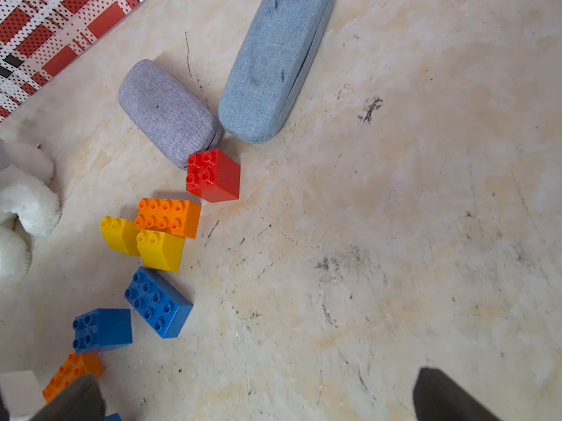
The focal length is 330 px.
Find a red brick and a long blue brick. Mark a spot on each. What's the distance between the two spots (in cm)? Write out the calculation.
Red brick: pixel (214, 175), depth ≈ 28.0 cm
Long blue brick: pixel (158, 302), depth ≈ 29.3 cm
Offset across the image ≈ 11.7 cm
Depth offset = 29.3 - 28.0 = 1.3 cm
Straight-line distance = sqrt(offset across the image^2 + depth offset^2) = sqrt(11.7^2 + 1.3^2) = 11.8 cm
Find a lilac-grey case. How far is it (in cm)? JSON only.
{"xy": [169, 113], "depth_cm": 32.4}
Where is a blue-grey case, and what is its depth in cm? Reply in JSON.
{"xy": [276, 51], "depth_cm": 28.7}
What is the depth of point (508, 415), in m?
0.187
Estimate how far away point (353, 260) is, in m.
0.247
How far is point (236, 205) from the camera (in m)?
0.307
